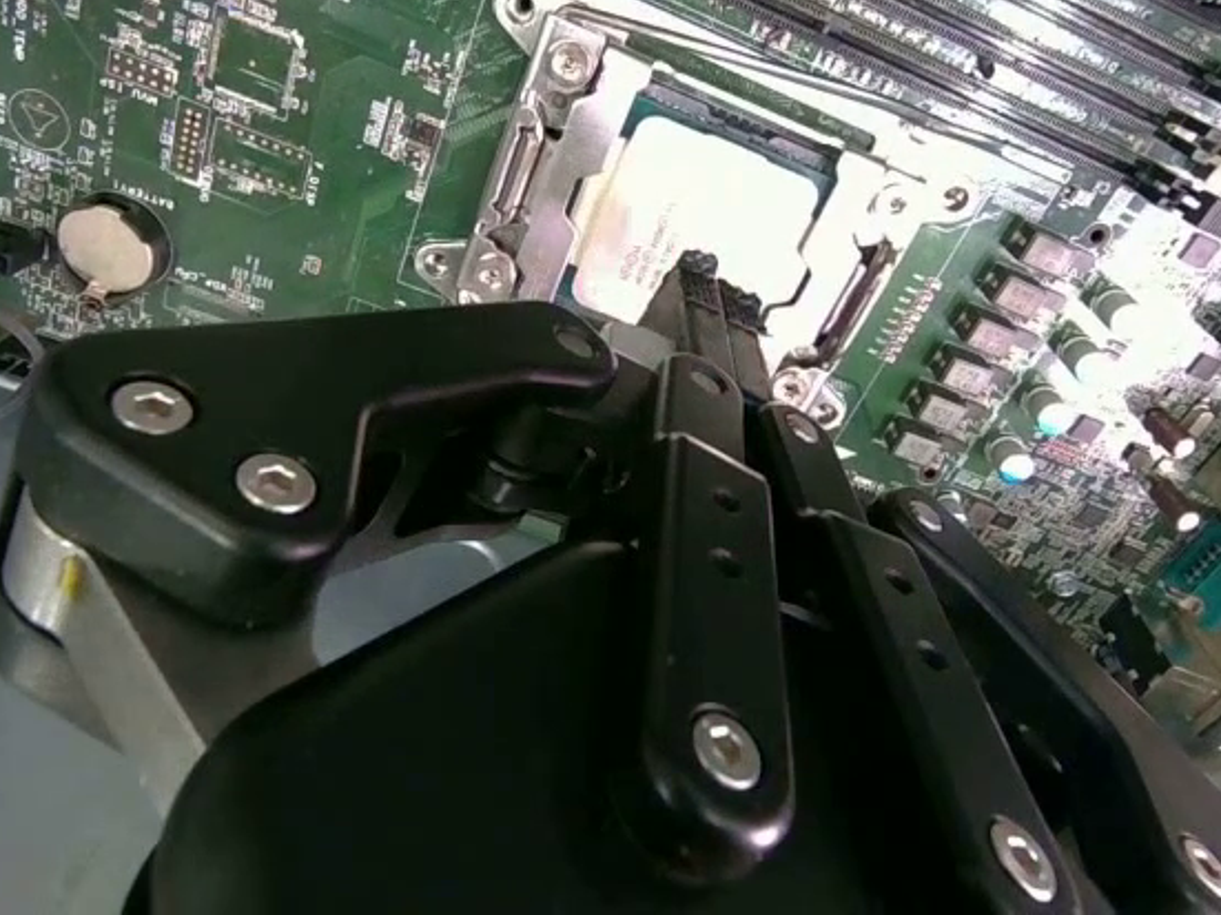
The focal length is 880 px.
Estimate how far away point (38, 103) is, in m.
0.176
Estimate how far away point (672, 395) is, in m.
0.111
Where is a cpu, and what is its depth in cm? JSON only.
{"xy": [681, 209], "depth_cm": 17.4}
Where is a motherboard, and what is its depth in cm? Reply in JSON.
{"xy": [262, 74], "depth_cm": 17.2}
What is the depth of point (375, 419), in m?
0.085
